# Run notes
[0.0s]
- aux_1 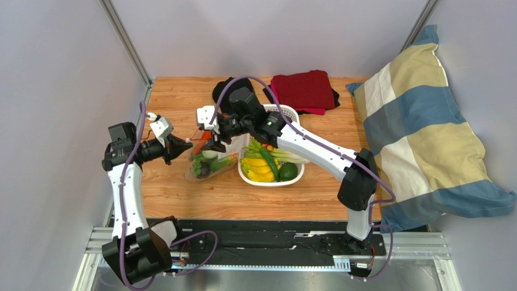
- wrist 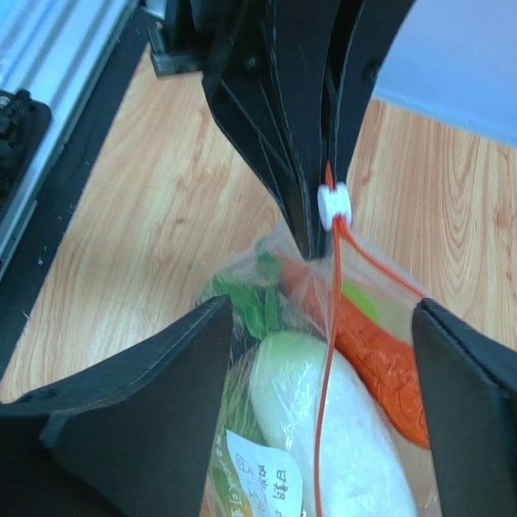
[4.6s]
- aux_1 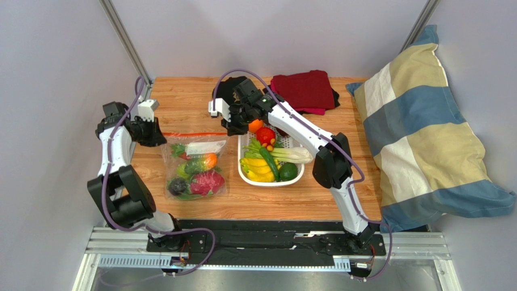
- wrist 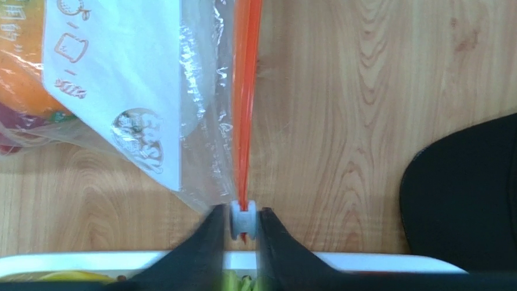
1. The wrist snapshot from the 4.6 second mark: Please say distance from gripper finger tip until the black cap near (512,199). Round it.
~23 centimeters
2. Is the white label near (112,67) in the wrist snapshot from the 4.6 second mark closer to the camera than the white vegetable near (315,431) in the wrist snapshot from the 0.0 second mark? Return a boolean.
True
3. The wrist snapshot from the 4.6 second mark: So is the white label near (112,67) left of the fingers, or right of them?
Left
